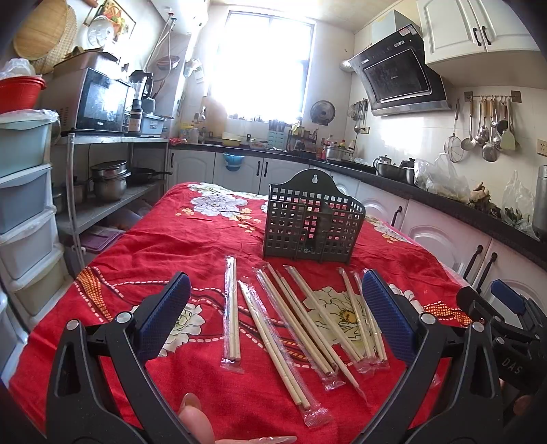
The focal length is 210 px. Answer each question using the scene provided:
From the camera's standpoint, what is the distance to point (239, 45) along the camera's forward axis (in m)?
1.894

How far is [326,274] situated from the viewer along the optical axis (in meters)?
0.340

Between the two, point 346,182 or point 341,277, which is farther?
point 346,182

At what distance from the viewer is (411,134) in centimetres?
124.2

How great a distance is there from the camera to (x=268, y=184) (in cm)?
181.9

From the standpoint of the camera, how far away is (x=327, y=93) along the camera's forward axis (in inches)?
83.71

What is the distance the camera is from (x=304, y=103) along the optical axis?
2.146 meters

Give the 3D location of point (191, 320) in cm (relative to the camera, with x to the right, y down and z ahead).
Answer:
(-8.7, 10.9, 19.4)

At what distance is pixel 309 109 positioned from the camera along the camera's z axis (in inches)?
85.15

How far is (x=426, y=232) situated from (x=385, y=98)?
4.484 feet

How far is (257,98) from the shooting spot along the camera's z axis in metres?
2.131

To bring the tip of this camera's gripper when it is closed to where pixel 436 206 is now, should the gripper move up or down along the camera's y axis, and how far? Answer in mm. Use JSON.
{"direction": "up", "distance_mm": 72}

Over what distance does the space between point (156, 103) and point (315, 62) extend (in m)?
1.865

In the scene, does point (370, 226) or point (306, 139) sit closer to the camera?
point (370, 226)

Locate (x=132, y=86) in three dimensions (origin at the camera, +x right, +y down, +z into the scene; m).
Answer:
(-0.848, -0.795, 0.877)

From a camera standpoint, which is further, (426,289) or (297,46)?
(297,46)

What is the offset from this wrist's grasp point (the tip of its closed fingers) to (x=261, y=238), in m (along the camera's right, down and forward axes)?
(-0.024, 0.008, 0.313)

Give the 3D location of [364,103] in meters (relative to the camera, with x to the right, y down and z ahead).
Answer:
(0.971, -1.216, 1.850)

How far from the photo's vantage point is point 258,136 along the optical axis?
7.190ft

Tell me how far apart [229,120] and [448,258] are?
2.268m

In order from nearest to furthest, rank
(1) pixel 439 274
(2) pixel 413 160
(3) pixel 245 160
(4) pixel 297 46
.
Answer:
(1) pixel 439 274 → (2) pixel 413 160 → (3) pixel 245 160 → (4) pixel 297 46

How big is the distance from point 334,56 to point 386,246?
8.644ft

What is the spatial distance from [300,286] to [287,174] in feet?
5.231

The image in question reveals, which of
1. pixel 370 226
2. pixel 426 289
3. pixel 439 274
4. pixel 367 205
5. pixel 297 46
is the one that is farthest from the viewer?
pixel 297 46

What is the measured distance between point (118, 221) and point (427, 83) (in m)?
2.193

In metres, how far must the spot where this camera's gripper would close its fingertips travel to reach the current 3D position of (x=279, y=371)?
0.108

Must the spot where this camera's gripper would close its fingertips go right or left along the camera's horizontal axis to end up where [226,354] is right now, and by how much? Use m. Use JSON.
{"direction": "left", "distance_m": 0.043}
